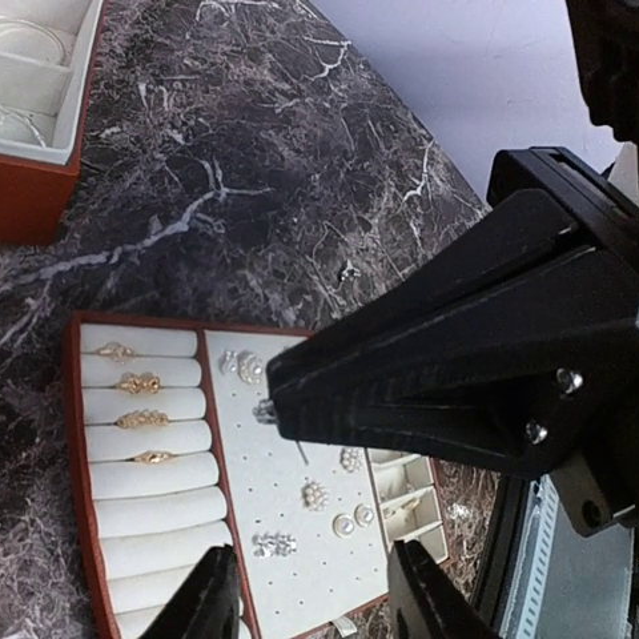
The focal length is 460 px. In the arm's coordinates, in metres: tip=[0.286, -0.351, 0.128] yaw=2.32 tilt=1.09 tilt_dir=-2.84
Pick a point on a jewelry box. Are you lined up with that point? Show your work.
Jewelry box: at (177, 469)
Spot straight below the gripper: (160, 553)
Gap right in the picture ≈ 0.006 m
Gap up in the picture ≈ 0.036 m
Picture right, in the arm's axes = (cos(yaw), sin(yaw)) = (cos(2.32), sin(2.32)) = (-0.681, 0.732)
Picture up, in the arm's axes = (-sin(yaw), cos(yaw)) = (-0.732, -0.681)
Move = gap right × picture right + gap up × picture up = 0.006 × (-0.681, 0.732) + 0.036 × (-0.732, -0.681) = (-0.030, -0.020) m
Target = tip + move = (0.286, -0.351) + (-0.030, -0.020) = (0.256, -0.371) m
Length of the move = √((-0.030)² + (-0.020)²) = 0.036 m
Lined up (within 0.02 m)? 0.036 ≥ 0.02, so no
